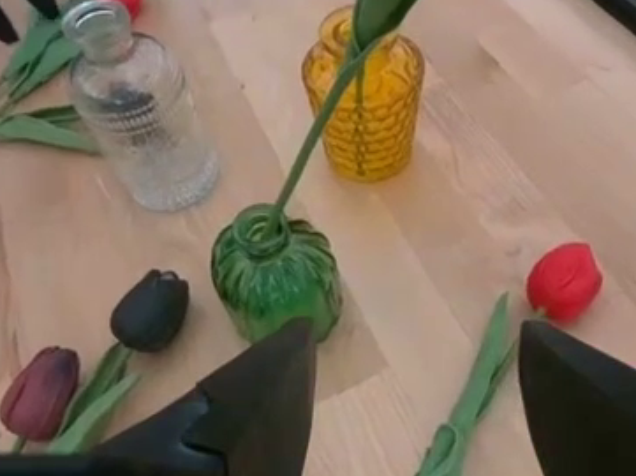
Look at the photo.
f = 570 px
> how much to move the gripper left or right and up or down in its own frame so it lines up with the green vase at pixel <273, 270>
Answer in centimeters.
It's 6 centimeters to the left and 5 centimeters down in the gripper's frame.
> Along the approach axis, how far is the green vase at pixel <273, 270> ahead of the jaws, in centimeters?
16 centimeters or so.
